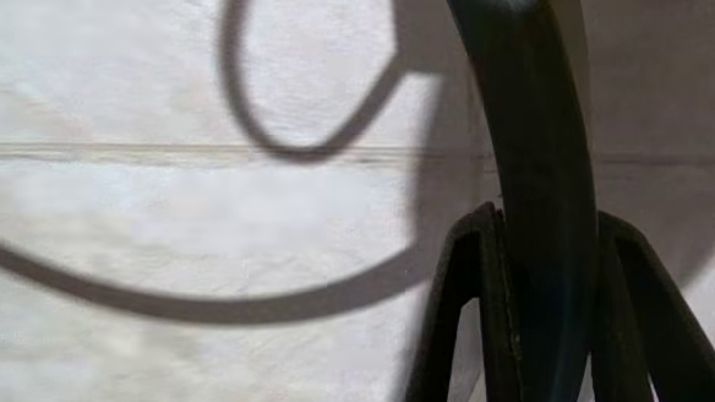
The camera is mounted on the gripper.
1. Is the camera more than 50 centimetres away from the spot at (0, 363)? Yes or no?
No.
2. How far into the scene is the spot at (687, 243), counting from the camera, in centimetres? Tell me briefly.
The range from the camera to the spot at (687, 243) is 25.1 centimetres.
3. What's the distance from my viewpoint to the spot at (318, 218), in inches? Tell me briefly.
The distance from the camera to the spot at (318, 218) is 10.6 inches.
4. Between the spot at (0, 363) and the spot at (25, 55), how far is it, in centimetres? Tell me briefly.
The distance from the spot at (25, 55) to the spot at (0, 363) is 14.7 centimetres.
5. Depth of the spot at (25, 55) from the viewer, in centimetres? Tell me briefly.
Looking through the camera, the spot at (25, 55) is about 24.8 centimetres away.
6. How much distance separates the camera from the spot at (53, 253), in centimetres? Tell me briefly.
In this image, the depth of the spot at (53, 253) is roughly 29.5 centimetres.
